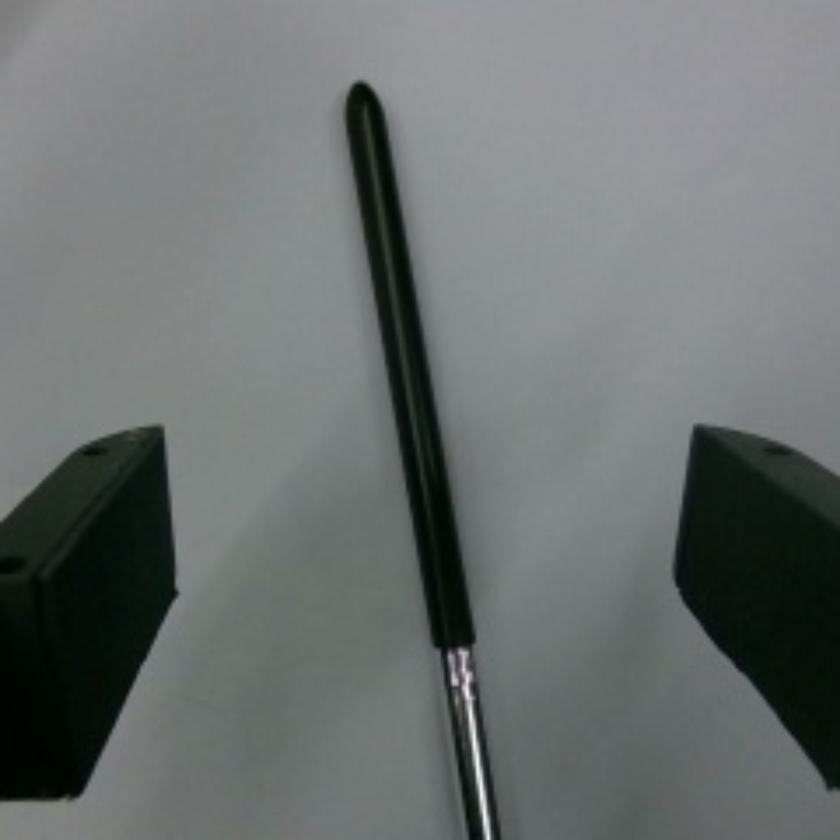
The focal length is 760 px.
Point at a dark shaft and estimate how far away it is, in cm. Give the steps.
Pixel: (442, 568)
Edge pixels: (359, 85), (455, 647)
Span in pixels = √((455 − 359)² + (647 − 85)²) = 570 px
Real span ≈ 10.3 cm
Distance = focal length × real span / span in pixels = 760 × 10.3 / 570 = 13.7 cm
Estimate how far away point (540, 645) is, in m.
0.13
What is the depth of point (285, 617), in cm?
13.6
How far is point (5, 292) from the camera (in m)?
0.14
